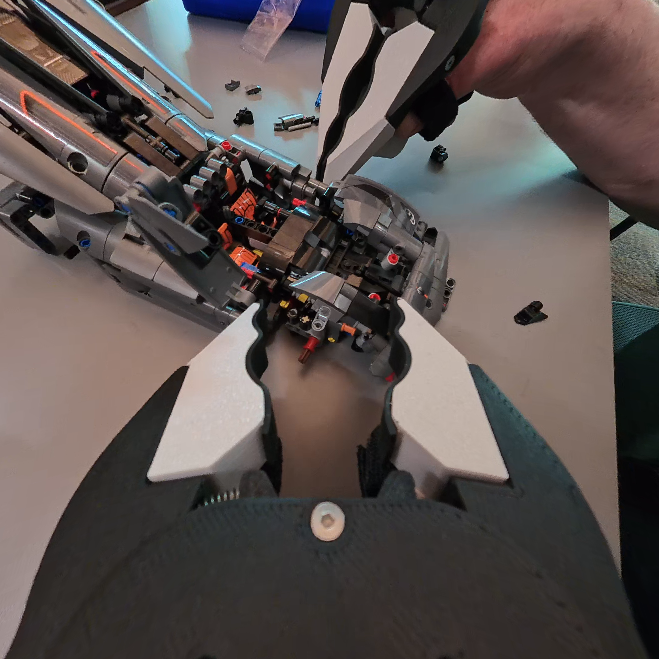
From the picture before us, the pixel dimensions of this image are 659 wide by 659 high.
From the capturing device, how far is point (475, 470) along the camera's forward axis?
6.1 cm

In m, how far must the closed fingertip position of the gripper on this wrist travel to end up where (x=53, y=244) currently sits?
0.188

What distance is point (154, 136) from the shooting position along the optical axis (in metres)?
0.144

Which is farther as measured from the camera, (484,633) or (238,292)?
(238,292)

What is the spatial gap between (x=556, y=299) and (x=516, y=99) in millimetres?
285

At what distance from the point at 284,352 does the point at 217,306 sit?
0.050m

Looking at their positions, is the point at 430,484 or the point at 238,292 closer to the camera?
the point at 430,484

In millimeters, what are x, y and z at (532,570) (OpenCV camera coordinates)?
(32, 38, 43)

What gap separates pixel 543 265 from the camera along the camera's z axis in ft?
0.729

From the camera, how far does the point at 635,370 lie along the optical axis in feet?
0.784

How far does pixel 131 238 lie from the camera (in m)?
0.142

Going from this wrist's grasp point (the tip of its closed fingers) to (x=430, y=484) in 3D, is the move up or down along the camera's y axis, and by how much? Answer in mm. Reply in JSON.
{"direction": "down", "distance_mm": 52}

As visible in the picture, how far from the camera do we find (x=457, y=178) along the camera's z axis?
258mm

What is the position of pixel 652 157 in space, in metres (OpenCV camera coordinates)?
(0.260, -0.138, 0.222)

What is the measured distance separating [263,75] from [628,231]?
75.30 inches

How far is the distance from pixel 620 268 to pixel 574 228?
1.547 meters

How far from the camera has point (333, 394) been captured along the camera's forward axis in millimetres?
164

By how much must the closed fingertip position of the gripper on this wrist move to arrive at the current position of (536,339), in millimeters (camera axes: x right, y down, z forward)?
(144, 23, 41)

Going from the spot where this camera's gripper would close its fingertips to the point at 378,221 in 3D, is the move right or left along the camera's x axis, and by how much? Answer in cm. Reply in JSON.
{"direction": "right", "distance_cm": 2.8}

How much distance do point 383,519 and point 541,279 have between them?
0.786 ft

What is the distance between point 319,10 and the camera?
1.078 ft

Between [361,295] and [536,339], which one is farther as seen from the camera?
[536,339]

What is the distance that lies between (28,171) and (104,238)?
3.5 centimetres

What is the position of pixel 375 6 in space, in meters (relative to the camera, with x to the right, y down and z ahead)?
(0.026, -0.184, 0.157)

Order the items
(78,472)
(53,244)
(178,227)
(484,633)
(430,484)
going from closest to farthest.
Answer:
(484,633) < (430,484) < (178,227) < (78,472) < (53,244)

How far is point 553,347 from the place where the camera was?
19.1 cm

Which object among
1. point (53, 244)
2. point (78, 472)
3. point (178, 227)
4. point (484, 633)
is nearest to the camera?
point (484, 633)
